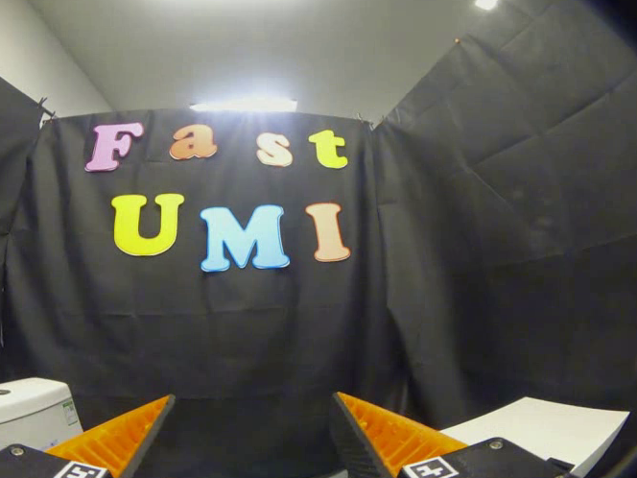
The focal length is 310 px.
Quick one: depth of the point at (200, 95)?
326 cm.
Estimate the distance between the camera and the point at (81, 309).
94 cm.
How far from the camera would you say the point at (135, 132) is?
141 cm.
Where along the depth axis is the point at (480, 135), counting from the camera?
93 cm.
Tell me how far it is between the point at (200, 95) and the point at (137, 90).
79 cm.
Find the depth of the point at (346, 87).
326 cm.
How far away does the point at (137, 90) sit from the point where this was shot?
296 cm.
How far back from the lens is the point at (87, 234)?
106 cm.
